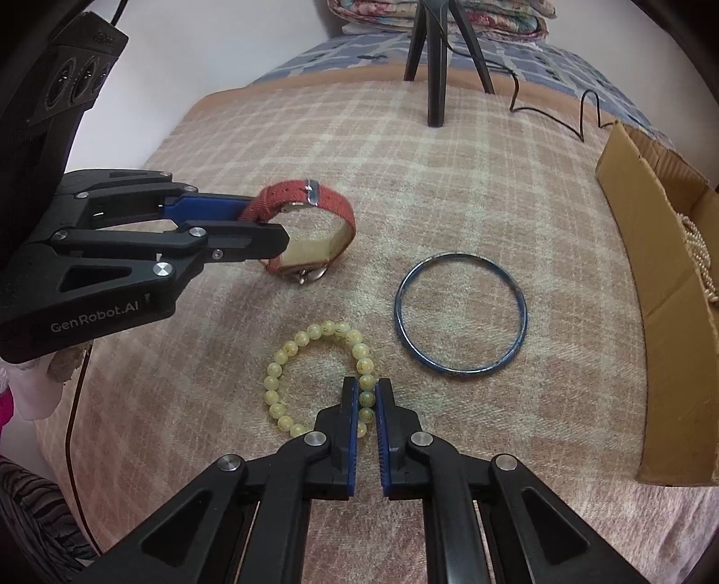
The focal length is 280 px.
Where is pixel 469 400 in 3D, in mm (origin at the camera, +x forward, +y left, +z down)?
(117, -50, 41)

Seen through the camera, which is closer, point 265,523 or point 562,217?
point 265,523

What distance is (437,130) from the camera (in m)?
0.206

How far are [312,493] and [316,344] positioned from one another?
86mm

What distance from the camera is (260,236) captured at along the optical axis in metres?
0.119

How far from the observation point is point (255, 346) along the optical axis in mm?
147

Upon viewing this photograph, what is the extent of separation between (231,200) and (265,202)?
23 mm

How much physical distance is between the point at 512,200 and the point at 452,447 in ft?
0.544

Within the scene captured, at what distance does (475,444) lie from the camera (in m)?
0.108

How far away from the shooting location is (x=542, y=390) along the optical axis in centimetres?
11.1

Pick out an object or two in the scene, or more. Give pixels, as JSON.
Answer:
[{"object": "pearl necklace", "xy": [694, 243]}, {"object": "yellow bead bracelet", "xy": [288, 355]}, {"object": "blue bangle", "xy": [461, 315]}]

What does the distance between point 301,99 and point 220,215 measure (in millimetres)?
285

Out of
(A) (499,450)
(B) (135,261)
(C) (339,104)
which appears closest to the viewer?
(B) (135,261)

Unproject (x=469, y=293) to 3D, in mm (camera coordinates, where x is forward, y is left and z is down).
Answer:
(138, -57, -10)

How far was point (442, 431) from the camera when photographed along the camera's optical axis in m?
0.114

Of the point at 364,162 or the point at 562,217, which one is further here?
the point at 364,162

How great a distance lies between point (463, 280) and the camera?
0.142 metres

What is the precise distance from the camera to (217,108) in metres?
0.350
